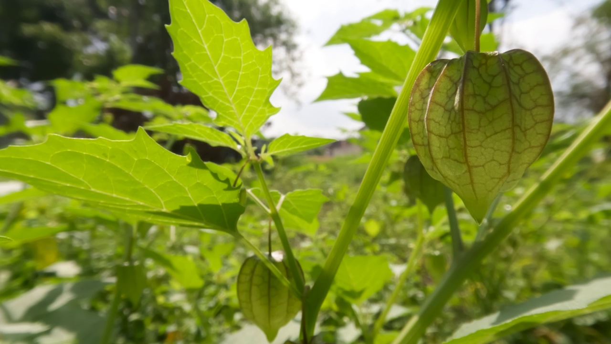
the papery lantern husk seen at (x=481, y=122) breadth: 1 inch
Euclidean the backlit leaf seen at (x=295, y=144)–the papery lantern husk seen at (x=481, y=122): 2 inches
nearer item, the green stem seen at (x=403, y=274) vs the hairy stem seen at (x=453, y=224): The hairy stem
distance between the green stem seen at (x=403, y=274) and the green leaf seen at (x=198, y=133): 4 inches
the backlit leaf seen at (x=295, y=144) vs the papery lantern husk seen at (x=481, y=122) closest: The papery lantern husk
